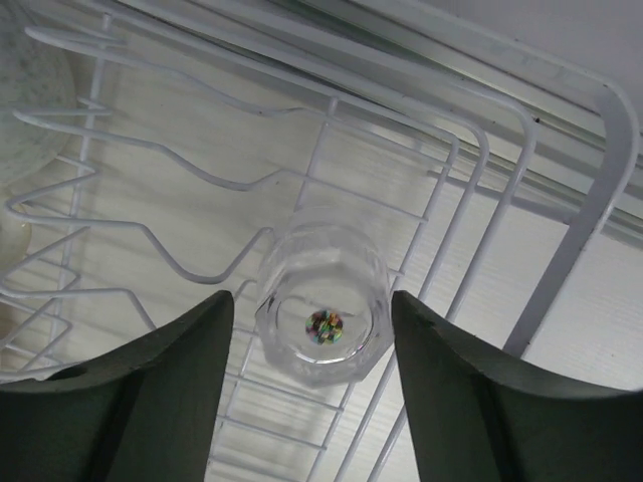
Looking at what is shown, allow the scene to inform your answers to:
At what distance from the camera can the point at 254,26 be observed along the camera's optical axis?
0.641 ft

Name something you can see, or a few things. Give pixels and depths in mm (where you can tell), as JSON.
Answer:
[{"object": "upturned clear tumbler", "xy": [322, 316]}, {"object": "rack wires", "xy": [486, 244]}, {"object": "speckled mug", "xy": [30, 91], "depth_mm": 144}]

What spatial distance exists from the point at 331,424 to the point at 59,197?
0.215 meters

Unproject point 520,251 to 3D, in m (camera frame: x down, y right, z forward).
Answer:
(0.004, 0.114, 0.225)

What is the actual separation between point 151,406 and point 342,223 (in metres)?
0.159

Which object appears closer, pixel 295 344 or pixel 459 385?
pixel 459 385

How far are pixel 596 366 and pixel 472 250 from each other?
112mm

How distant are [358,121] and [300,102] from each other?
0.032 m

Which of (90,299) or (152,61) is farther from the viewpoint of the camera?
(90,299)

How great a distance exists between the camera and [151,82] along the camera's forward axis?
20.7cm

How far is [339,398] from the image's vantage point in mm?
252

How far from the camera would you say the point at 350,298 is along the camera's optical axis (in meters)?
0.131

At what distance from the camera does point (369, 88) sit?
0.203 meters

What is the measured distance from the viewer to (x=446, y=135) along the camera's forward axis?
0.688ft

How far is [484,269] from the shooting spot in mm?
228

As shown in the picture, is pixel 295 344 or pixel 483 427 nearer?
pixel 483 427

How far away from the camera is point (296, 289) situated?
5.09 inches

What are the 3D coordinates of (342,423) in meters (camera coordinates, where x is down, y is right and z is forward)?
(0.117, 0.014, 0.257)
